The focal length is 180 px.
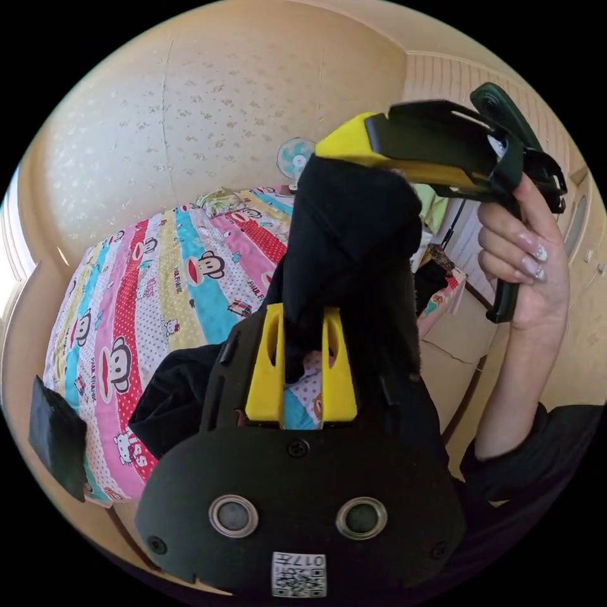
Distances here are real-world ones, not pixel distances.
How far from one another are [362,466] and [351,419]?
0.069ft

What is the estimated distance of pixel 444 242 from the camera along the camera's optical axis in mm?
1466

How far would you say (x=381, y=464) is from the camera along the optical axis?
41 mm

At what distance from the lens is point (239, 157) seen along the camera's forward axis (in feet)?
3.371

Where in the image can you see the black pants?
(353, 234)

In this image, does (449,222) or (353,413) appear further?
(449,222)

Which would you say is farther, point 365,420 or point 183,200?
point 183,200

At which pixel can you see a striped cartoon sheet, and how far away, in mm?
(157, 265), 580 mm

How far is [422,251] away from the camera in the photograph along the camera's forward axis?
0.550 m

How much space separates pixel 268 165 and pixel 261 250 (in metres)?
1.106

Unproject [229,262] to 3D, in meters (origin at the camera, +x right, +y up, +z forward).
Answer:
(-0.290, 0.182, 0.618)

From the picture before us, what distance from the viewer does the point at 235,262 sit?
0.619 meters

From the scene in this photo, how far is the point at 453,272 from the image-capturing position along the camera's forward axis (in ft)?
2.169

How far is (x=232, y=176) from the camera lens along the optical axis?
1110 mm

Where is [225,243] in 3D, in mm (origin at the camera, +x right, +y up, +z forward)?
(-358, 294, 699)

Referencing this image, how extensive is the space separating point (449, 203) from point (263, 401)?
2.305 m

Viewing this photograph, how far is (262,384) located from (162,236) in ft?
3.677

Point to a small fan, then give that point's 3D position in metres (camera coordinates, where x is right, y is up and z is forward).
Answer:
[292, 157], at (-0.114, 1.149, 1.044)

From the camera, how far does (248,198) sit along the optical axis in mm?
1133

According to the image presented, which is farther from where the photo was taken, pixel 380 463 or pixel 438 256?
pixel 438 256
